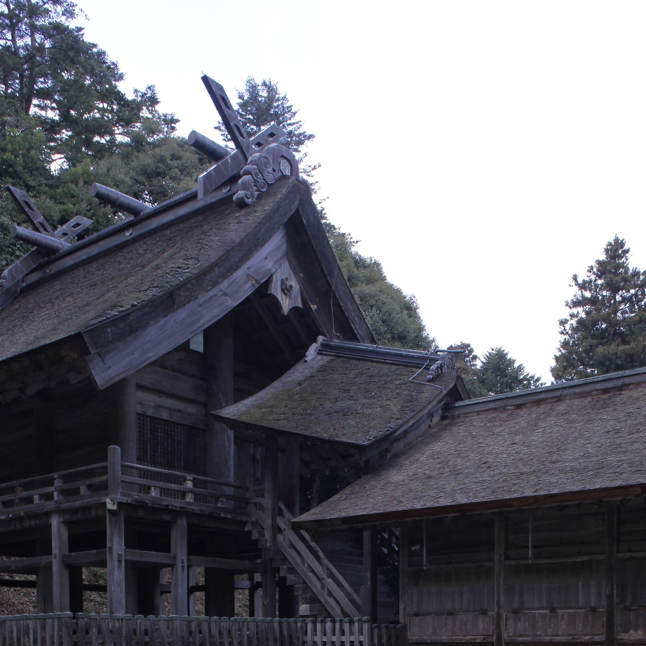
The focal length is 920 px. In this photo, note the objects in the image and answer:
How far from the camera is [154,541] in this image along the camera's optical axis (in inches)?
833

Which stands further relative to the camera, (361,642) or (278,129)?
(278,129)

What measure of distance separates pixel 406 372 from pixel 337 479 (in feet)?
38.9

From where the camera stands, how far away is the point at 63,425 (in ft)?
63.1

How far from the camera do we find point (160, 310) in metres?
17.2

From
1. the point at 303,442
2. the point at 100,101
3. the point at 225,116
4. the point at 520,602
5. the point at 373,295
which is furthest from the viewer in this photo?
the point at 100,101

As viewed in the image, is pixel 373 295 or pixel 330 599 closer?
pixel 330 599

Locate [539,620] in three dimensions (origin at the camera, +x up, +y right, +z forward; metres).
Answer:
(-4.25, 3.09, 13.09)

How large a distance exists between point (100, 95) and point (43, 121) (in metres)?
3.95

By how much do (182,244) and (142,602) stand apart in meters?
8.08

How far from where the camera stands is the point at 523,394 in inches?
644

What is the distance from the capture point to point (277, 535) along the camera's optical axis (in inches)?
674

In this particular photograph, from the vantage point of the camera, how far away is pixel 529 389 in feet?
53.8

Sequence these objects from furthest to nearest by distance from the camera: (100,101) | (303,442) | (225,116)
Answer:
(100,101), (225,116), (303,442)

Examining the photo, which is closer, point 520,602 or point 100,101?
point 520,602

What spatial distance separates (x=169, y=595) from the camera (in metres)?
32.1

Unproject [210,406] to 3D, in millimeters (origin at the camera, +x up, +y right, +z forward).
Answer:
(-1799, -2422, 19576)

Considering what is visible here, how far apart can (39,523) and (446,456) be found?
7697mm

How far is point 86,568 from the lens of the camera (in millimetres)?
28296

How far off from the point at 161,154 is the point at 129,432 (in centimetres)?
3066

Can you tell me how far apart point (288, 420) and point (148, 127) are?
1579 inches

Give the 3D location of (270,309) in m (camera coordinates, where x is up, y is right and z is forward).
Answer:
(0.32, -1.25, 21.61)

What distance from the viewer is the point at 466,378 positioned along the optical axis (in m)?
45.7
